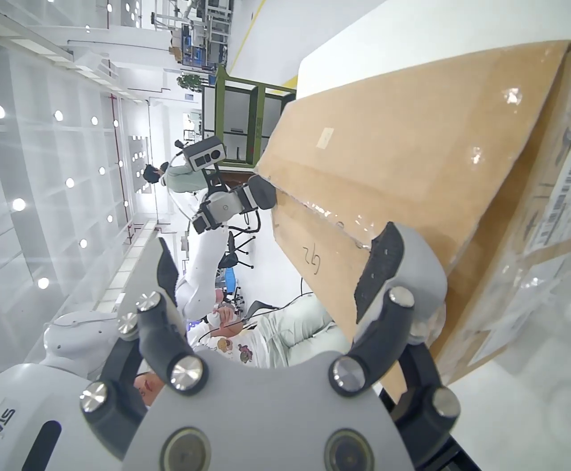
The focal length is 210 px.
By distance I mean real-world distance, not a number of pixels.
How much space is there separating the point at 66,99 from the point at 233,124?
5593mm

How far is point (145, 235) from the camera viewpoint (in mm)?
6365

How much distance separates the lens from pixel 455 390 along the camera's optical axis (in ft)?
0.847

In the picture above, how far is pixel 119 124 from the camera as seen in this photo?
585.4cm

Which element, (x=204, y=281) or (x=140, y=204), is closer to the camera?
(x=204, y=281)

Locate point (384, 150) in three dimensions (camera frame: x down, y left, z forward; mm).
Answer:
(-49, -69, 134)

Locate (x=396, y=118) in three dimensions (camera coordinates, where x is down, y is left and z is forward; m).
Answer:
(-0.069, -0.075, 0.131)

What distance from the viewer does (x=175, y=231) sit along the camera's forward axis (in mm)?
6416

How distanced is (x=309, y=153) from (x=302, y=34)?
2349mm

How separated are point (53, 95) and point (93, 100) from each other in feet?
4.129

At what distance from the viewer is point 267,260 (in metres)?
2.891

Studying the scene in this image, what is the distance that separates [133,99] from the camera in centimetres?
570.5

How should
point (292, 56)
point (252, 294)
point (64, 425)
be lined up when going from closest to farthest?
point (64, 425)
point (292, 56)
point (252, 294)

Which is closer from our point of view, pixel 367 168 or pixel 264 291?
pixel 367 168

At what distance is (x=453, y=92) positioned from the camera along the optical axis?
0.107 meters

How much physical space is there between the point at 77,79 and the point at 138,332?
25.150 ft

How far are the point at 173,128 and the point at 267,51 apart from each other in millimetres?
4144

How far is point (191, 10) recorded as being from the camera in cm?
435.5

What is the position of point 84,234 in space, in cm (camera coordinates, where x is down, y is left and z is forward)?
(20.8, 478.8, 502.2)

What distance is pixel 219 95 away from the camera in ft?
5.101

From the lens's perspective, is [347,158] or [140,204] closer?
[347,158]

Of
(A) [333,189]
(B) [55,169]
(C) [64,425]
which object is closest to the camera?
(A) [333,189]

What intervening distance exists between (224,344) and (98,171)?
679.1 cm
